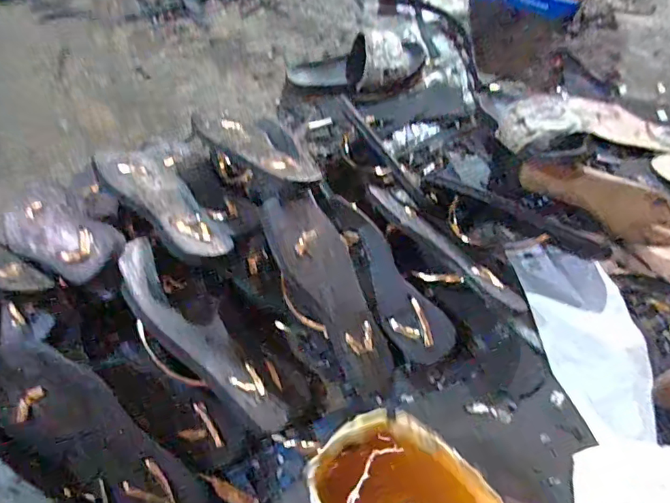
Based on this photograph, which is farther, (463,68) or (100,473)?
(463,68)

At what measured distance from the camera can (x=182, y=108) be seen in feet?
2.780

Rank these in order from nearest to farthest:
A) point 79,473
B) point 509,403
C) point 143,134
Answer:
point 79,473 < point 509,403 < point 143,134

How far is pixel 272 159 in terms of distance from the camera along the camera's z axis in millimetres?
580

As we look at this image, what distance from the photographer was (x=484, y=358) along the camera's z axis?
573mm

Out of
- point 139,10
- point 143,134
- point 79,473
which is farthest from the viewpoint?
point 139,10

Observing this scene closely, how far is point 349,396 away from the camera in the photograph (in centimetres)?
57.5

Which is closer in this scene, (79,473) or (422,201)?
(79,473)

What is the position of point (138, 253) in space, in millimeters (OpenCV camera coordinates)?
(-202, 2, 505)

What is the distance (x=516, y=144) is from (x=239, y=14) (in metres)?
0.663

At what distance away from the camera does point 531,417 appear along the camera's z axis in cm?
53.9

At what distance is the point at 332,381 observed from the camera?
576mm

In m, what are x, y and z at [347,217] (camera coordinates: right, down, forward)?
(0.016, -0.042, 0.614)

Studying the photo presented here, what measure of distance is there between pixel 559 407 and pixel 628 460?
0.257 ft

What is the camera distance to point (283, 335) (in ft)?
1.884

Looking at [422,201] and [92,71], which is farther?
[92,71]

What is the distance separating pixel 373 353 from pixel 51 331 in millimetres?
329

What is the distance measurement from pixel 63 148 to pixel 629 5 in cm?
120.0

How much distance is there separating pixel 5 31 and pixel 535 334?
102.1cm

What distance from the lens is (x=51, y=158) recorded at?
29.74 inches

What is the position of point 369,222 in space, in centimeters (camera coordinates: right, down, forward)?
(4.3, -3.6, 61.5)

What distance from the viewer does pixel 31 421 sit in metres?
0.455

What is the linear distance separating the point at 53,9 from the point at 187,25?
250mm
